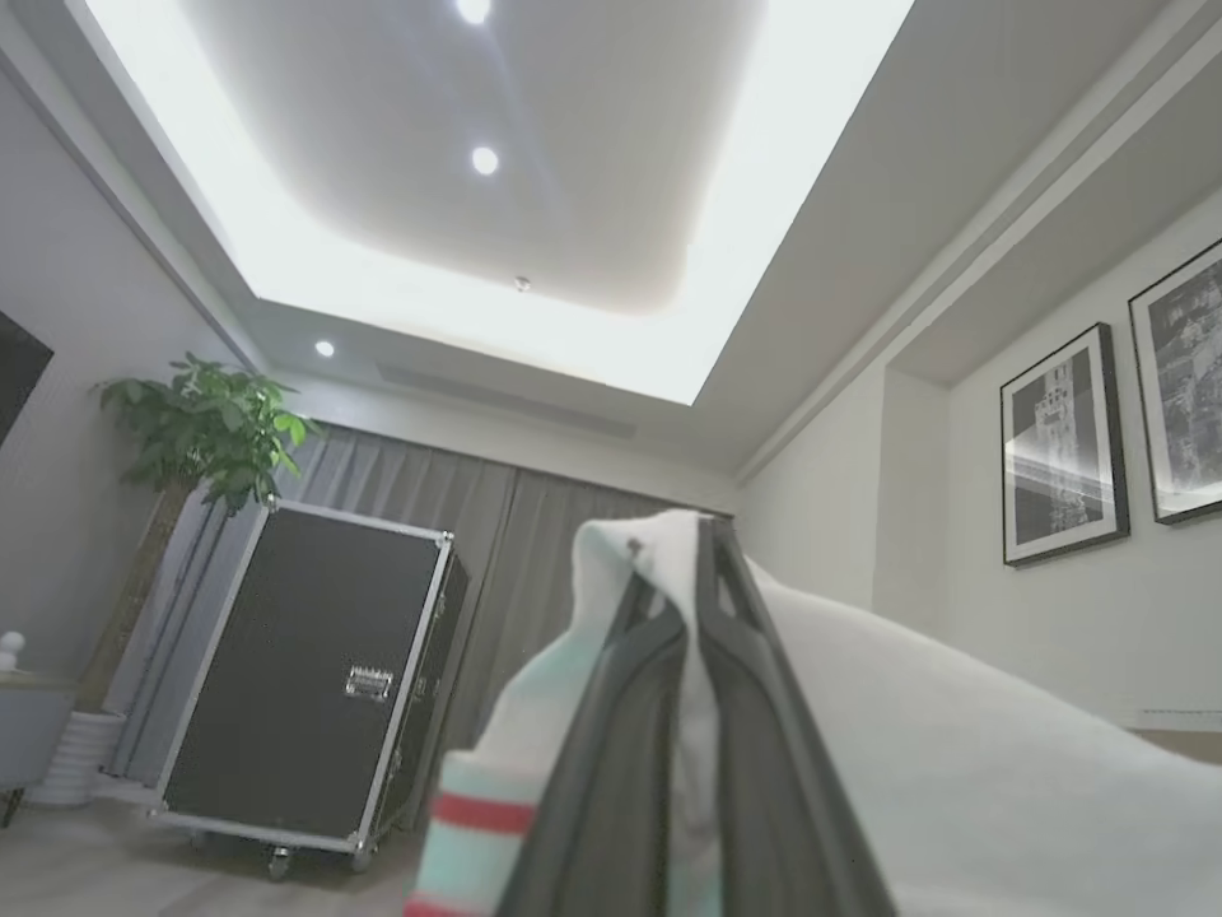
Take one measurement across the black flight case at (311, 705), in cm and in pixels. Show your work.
Real size: about 118.2 cm
Edges: (262, 841), (379, 519)
Apparent size = sqrt((379 - 262)^2 + (841 - 519)^2) = 343 px
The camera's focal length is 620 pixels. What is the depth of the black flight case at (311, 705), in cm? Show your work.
Distance = focal length * real size / apparent size = 620 * 118.2 / 343 = 213.7 cm
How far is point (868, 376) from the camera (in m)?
2.493
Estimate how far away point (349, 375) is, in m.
3.707
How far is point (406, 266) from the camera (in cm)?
287.8
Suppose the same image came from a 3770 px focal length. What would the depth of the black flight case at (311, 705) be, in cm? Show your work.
Distance = focal length * real size / apparent size = 3770 * 118.2 / 343 = 1299.2 cm
